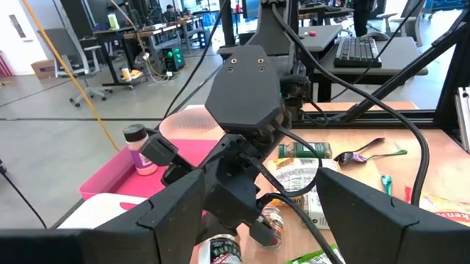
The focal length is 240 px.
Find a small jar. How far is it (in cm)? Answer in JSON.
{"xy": [136, 136], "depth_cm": 49.9}
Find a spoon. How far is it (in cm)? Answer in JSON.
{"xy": [343, 158], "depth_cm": 50.7}
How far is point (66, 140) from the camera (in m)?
2.643
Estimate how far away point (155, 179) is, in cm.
52.9
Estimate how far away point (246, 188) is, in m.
0.228
